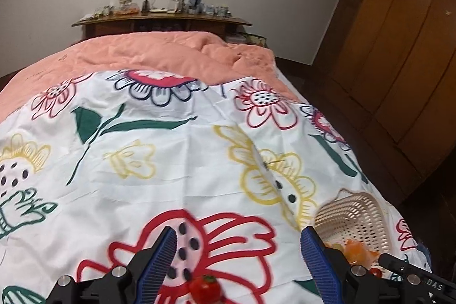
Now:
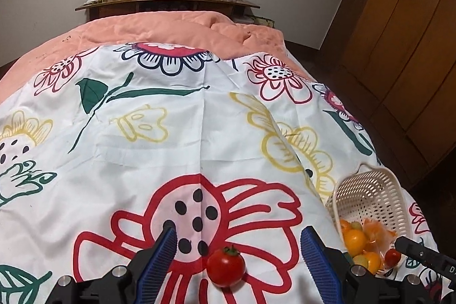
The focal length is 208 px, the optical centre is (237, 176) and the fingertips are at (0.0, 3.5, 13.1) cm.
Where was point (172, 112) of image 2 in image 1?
[160, 149]
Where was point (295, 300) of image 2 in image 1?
out of view
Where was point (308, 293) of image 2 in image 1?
out of view
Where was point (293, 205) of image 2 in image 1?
[268, 236]
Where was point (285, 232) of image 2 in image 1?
[260, 260]
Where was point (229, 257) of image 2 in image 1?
[208, 283]
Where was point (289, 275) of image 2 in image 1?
[262, 298]
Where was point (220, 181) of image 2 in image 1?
[202, 215]
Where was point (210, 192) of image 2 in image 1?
[193, 225]
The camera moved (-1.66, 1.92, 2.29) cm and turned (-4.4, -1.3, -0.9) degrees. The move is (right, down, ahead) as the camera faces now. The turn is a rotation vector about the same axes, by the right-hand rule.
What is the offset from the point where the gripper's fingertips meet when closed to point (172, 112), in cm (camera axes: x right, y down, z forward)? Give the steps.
Same point in image 1: (160, 149)
Lens distortion: too large to triangulate
Estimated depth ≈ 22.6 cm
Right of the camera ≈ -7.5 cm
Down from the camera ≈ -7.4 cm
From the fingertips = (right, down, depth) - fingertips = (-7.5, -7.4, 22.6) - (0.0, 3.5, 13.1) = (-7.5, -10.9, 9.5) cm
Between the fingers? no
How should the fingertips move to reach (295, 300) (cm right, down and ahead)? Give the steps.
Same point in image 1: out of view, so can't triangulate
Estimated depth ≈ 13.9 cm
Right of the camera ≈ 4.6 cm
Down from the camera ≈ 9.8 cm
From the fingertips = (right, down, depth) - fingertips = (4.6, 9.8, 13.9) - (0.0, 3.5, 13.1) = (4.6, 6.3, 0.8) cm
Between the fingers? no
